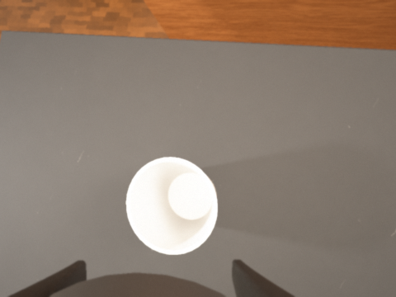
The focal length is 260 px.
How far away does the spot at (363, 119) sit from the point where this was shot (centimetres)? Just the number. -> 27.9
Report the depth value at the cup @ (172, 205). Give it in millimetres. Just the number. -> 311
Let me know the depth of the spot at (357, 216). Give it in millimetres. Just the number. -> 274
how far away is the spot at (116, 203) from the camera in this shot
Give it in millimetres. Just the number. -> 331
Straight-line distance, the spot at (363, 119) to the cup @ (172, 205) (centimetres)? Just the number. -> 22.3
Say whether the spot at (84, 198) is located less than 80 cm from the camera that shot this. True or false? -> True
